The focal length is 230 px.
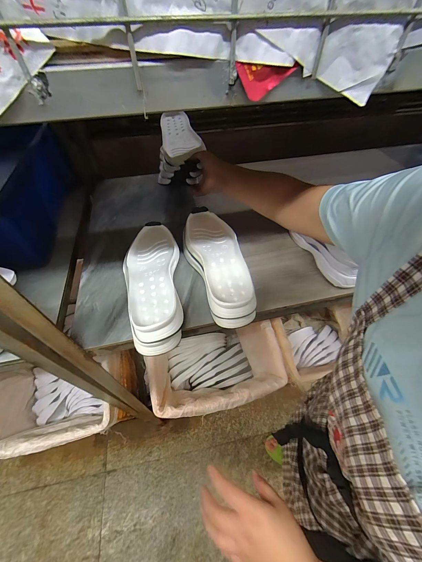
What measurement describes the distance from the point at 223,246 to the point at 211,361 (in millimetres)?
751

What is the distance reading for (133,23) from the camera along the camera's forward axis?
13.8 centimetres

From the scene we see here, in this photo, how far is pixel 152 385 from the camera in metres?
0.794

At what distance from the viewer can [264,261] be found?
1.839 ft

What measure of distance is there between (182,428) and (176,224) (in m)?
1.044

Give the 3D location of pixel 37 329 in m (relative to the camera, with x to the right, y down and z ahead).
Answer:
(-0.257, 0.072, 0.344)

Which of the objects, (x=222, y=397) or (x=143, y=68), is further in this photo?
(x=222, y=397)

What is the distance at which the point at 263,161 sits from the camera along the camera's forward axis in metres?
0.886

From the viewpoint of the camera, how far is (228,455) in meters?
1.097

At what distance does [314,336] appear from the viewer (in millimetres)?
1192

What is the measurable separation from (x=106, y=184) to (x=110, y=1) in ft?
2.525

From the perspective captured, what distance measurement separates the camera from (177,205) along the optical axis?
70.3 cm

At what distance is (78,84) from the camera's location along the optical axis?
0.517 ft

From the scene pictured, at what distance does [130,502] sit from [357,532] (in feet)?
3.523

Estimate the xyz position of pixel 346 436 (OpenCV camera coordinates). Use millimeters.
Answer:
(138, 159, 235)

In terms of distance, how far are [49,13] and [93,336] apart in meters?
0.422

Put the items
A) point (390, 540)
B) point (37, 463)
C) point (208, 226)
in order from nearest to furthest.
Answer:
point (390, 540) → point (208, 226) → point (37, 463)

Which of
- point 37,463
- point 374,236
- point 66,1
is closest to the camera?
point 66,1

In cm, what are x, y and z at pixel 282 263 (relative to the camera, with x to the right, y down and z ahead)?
(17.1, -4.3, 55.8)

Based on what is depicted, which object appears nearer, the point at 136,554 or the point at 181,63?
the point at 181,63

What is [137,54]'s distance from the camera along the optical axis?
15.3 cm

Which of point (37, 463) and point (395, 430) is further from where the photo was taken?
point (37, 463)

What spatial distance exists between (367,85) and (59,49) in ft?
0.751
